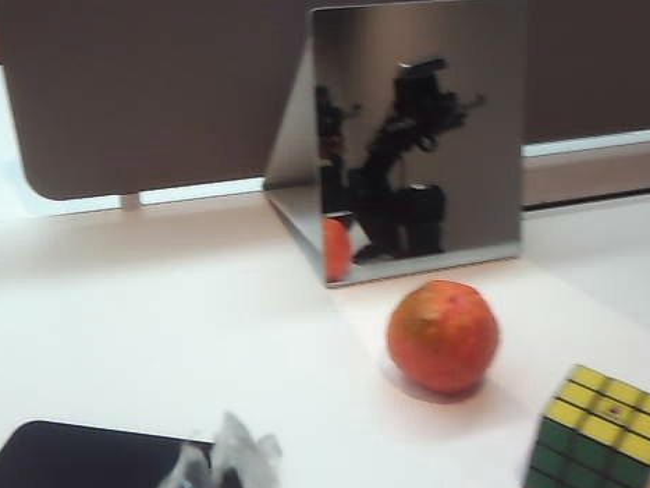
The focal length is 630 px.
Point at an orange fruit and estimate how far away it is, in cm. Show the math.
Location: (444, 328)
Edges: (405, 296), (482, 374)
Span in the image = √((482 - 405)² + (374 - 296)²) = 110 px
Real span ≈ 7.0 cm
Depth = focal length · real span / span in the image = 630 · 7.0 / 110 = 40.1 cm
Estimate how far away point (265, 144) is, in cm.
69.1
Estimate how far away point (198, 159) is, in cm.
67.9
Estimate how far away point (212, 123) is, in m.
0.663
